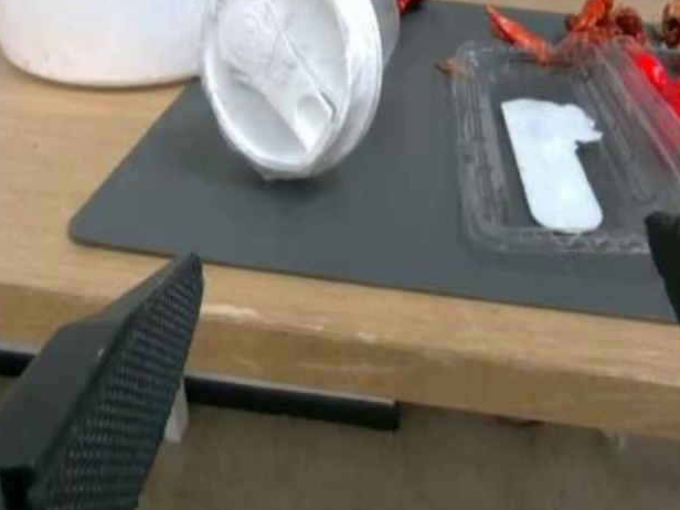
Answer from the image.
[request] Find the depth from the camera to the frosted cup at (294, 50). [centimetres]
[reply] 24 cm.
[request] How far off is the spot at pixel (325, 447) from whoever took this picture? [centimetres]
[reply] 110 cm.
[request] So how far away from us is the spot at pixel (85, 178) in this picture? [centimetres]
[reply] 29 cm.
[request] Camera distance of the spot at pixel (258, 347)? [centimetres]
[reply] 22 cm.
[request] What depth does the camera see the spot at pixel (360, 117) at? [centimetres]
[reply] 25 cm.
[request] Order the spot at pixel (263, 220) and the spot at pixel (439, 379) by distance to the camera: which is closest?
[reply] The spot at pixel (439, 379).
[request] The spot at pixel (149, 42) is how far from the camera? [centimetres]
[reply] 34 cm.
